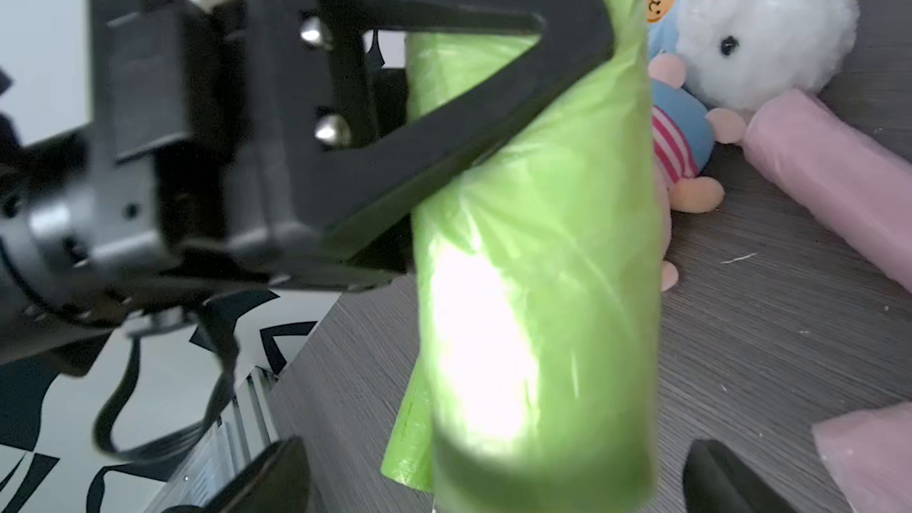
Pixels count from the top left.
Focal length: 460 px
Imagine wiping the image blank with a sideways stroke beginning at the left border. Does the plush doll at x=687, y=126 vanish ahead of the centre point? No
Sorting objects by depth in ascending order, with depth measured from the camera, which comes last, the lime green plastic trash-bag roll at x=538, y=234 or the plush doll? The plush doll
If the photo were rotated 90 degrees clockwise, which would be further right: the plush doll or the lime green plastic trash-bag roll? The plush doll
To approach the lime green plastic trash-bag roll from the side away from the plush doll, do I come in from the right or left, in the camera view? Left
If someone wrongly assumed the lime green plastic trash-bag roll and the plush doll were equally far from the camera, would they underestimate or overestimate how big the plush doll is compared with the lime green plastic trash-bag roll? Underestimate
